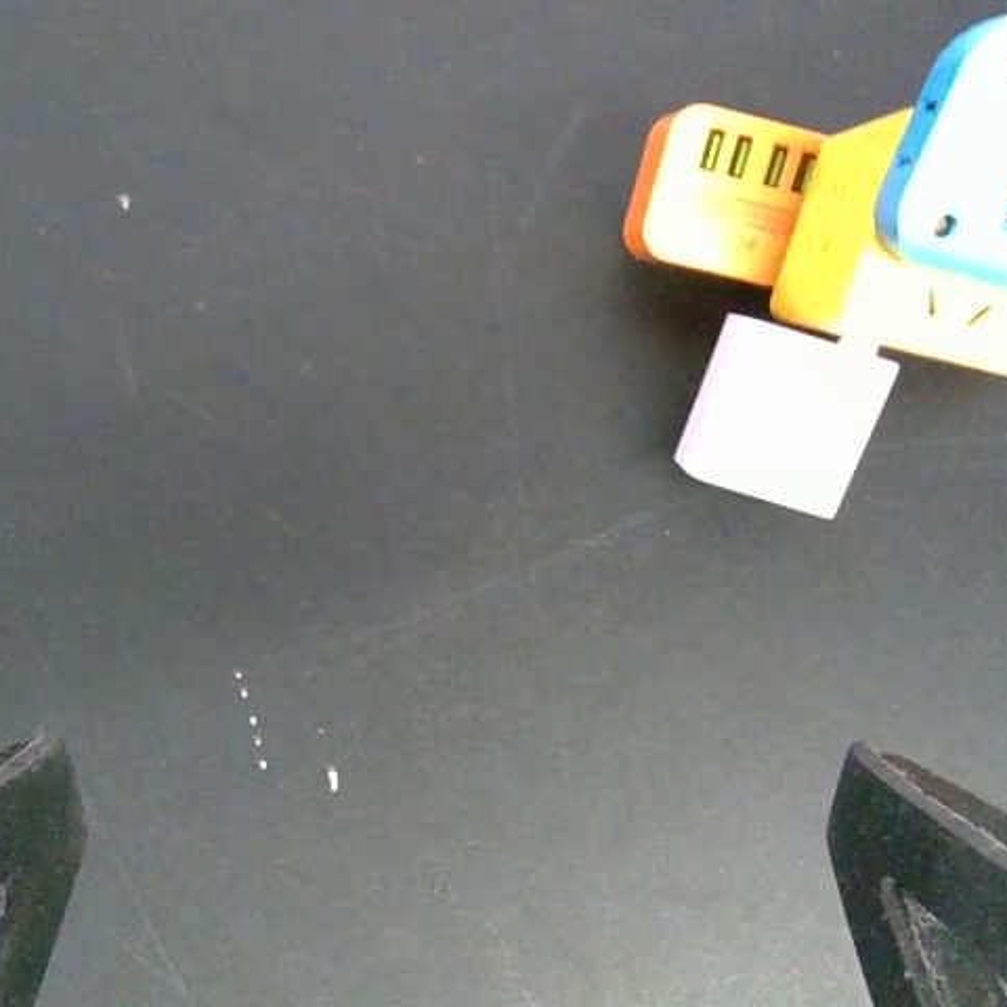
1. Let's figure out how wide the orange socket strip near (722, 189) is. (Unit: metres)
Somewhere near 0.052 metres.
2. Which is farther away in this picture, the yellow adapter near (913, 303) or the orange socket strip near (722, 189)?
My answer is the orange socket strip.
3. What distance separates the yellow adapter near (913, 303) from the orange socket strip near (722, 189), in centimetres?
7.2 centimetres
